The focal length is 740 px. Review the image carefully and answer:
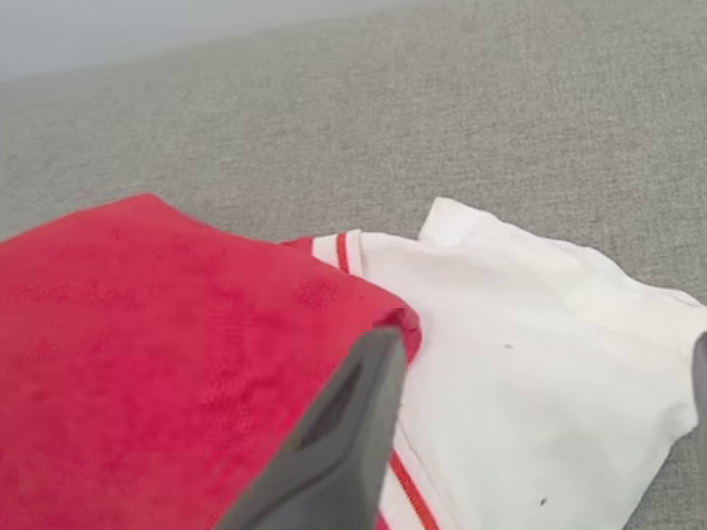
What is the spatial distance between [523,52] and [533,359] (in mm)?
181

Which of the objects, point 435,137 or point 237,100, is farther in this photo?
point 237,100

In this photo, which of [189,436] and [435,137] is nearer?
[189,436]

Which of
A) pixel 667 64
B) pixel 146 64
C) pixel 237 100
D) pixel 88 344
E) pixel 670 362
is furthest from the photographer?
pixel 146 64

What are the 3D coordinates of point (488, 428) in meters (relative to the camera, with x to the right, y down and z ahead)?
(0.040, 0.048, 0.215)

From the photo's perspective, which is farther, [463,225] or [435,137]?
[435,137]

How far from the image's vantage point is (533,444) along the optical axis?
0.686ft

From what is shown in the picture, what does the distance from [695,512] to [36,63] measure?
2.206 ft

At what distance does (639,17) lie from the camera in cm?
33.7

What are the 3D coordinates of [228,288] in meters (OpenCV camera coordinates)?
(-0.038, 0.007, 0.253)

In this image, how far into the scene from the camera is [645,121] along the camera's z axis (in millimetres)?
282

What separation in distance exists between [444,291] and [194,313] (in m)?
0.08

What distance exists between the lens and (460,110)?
32.5 centimetres

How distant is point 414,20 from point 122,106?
159mm

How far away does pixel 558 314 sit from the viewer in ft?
0.75

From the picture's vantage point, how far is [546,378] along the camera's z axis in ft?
0.71

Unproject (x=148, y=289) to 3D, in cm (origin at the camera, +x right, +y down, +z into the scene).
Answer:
(-6.4, 0.8, 26.2)

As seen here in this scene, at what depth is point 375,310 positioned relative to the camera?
0.22m

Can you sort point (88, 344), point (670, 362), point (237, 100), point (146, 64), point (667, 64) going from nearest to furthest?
1. point (670, 362)
2. point (88, 344)
3. point (667, 64)
4. point (237, 100)
5. point (146, 64)

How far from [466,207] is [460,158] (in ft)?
0.14

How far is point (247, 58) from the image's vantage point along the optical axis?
42.4 cm

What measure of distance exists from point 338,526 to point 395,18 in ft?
1.22

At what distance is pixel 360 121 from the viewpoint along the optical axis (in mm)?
341
